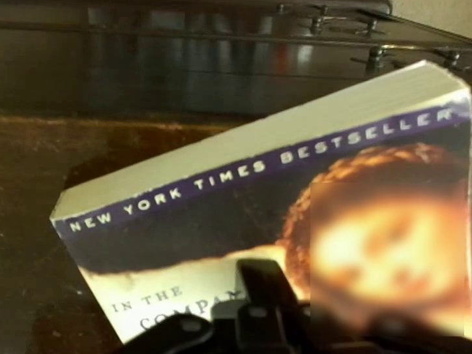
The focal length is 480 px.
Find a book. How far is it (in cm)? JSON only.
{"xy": [323, 189], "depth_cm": 15.0}
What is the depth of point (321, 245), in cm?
15.9
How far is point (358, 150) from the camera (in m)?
0.143
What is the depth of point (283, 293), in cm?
14.1
